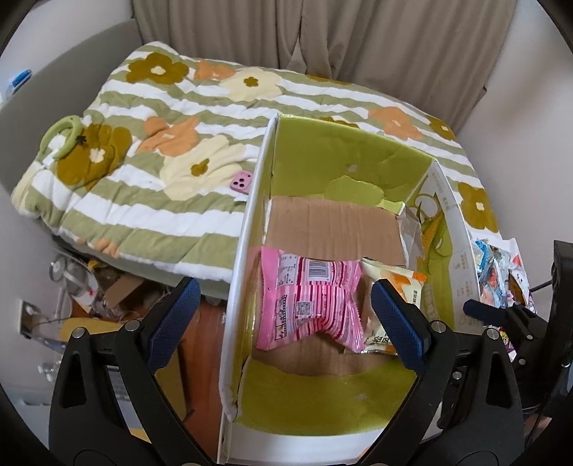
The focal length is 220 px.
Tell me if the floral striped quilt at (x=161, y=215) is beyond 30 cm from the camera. yes
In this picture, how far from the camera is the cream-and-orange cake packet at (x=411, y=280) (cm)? Somewhere near 23.2 cm.
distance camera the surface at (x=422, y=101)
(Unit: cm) Roughly 110.3 cm from the viewpoint.
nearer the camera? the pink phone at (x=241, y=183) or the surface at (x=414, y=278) The surface at (x=414, y=278).
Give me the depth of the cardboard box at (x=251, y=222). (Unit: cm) 17.5 cm from the camera.
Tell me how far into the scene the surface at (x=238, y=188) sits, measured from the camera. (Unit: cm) It's roughly 58.0 cm from the lens.
